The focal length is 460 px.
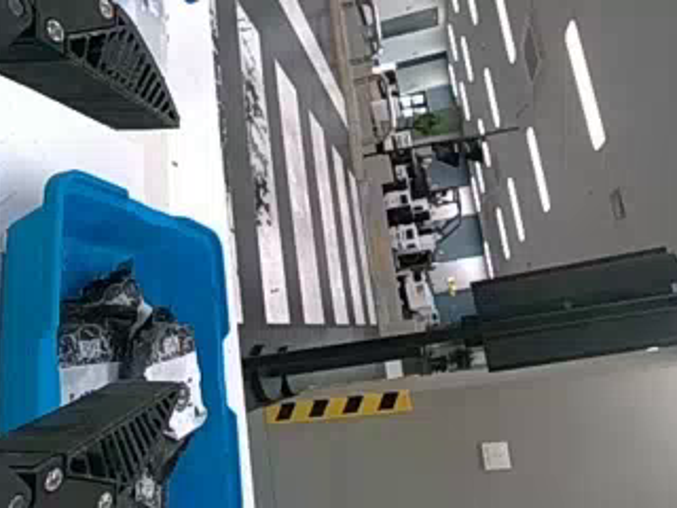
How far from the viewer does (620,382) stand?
6.963 feet

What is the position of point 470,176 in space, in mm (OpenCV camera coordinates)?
(2069, -1209, 7150)

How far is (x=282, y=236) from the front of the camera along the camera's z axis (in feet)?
10.76

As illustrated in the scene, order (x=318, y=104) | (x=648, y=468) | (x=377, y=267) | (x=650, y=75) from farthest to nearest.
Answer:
(x=377, y=267)
(x=318, y=104)
(x=650, y=75)
(x=648, y=468)

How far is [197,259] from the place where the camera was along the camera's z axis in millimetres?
521

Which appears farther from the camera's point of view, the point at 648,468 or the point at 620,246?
the point at 620,246

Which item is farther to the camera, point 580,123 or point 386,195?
point 386,195

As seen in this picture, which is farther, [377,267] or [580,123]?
[377,267]

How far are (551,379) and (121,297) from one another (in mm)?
2263

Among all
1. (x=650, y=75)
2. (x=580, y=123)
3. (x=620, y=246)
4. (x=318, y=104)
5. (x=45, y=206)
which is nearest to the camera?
(x=45, y=206)

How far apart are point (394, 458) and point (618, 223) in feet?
10.33

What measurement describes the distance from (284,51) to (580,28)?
105.47 inches

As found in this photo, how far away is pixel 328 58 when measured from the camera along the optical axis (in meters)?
6.45

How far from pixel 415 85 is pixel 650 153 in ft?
15.14

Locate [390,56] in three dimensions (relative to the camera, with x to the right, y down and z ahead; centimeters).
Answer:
(84.9, -324.1, 747.3)

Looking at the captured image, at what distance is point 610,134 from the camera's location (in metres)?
3.92

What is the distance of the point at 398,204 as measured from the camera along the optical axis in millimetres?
7465

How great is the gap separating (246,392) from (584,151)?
4072 millimetres

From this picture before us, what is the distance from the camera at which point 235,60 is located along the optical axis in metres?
2.97

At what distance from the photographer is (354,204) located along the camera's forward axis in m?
6.45

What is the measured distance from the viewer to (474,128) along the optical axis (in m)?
7.05

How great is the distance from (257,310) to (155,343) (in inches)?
90.74

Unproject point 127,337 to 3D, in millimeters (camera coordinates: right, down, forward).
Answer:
(-176, 70, 386)
